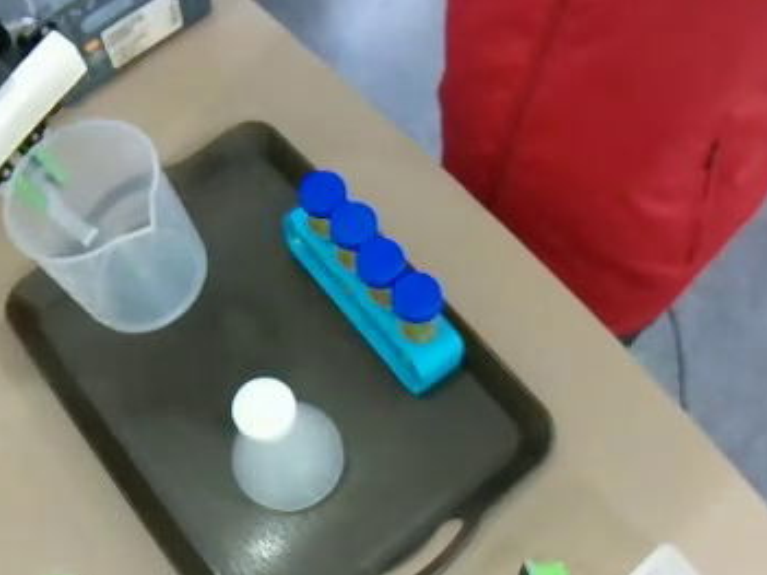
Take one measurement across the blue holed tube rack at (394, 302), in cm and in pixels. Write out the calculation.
Real size ≈ 17.1 cm
Opposite edges: (299, 190), (452, 371)
Apparent size = √((452 - 299)² + (371 - 190)²) = 237 px
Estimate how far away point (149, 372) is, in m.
0.641
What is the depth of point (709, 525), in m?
0.550
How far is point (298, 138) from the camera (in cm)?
70.9
